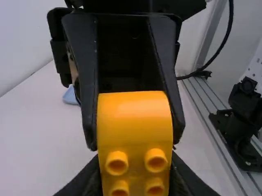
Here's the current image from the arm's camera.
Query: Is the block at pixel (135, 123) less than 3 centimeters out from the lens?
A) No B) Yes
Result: A
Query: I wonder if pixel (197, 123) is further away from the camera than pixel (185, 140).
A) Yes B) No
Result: A
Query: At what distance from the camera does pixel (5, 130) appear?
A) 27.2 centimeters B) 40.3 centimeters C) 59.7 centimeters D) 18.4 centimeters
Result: B
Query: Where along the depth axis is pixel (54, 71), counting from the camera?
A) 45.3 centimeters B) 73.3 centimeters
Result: B
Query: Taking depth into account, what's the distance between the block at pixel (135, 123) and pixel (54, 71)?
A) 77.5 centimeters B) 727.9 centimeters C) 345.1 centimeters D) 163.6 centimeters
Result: A
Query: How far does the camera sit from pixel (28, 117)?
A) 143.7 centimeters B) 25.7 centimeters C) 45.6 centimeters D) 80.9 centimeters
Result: C
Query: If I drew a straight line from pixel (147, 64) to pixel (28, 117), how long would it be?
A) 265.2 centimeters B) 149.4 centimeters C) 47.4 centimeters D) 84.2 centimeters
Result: C
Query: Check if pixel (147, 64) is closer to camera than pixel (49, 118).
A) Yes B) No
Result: A
